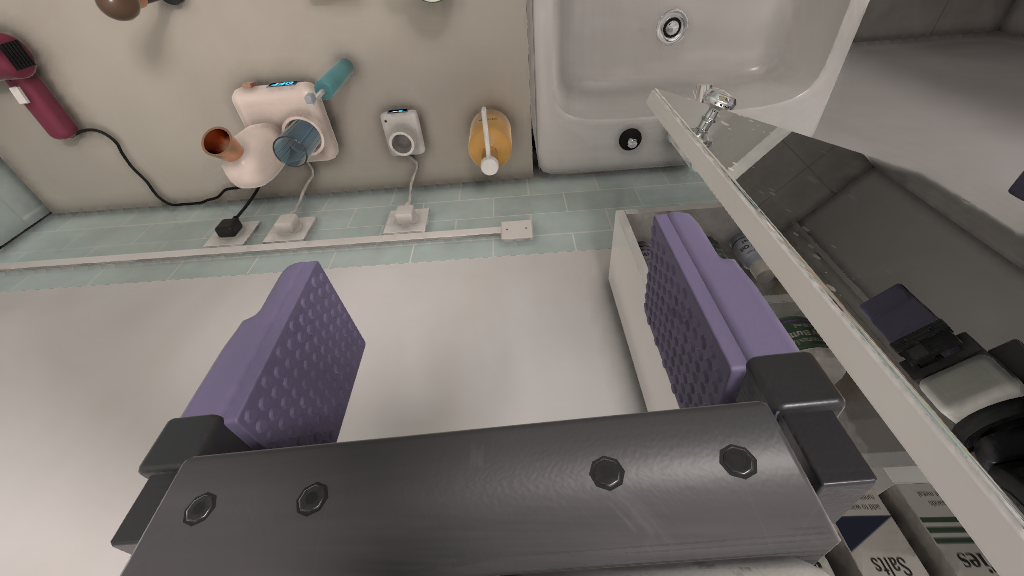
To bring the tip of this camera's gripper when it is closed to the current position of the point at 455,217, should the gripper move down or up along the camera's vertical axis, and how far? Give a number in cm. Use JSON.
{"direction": "up", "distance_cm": 14.3}

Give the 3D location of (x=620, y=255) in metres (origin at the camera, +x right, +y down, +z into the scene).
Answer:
(0.153, -0.046, 0.596)

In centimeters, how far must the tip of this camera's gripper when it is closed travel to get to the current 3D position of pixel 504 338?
48.9

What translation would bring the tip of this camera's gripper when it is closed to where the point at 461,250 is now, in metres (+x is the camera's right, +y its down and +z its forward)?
(-0.087, -0.069, 0.647)

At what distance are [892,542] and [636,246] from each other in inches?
13.96

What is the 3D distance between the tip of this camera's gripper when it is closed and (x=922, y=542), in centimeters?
42.5

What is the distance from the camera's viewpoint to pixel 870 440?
45.1cm

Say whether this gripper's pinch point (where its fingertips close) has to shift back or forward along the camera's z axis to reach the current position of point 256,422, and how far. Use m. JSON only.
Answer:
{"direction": "back", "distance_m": 0.042}

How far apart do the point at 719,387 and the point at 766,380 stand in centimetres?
1.2

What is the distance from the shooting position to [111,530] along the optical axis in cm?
45.4

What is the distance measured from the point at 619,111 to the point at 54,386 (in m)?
1.069

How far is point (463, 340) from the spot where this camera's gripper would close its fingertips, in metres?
0.496

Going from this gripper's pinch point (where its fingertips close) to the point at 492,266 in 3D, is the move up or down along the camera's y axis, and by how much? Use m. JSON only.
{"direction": "up", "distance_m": 0.037}

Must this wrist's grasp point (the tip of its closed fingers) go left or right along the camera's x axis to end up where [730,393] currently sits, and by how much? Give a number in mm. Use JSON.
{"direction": "right", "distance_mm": 48}

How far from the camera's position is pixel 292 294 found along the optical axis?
0.111m

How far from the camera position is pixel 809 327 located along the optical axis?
46.2 cm

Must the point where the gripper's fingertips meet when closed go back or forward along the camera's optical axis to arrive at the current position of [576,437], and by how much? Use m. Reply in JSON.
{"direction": "back", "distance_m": 0.068}

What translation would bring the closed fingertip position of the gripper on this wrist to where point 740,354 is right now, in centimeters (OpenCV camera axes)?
(4.9, 1.3, -5.3)

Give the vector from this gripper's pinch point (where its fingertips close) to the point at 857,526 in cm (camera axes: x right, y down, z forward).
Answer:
(27.5, 18.6, 19.8)

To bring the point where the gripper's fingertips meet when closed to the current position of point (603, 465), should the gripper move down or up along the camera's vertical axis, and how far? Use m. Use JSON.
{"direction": "down", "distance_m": 0.025}
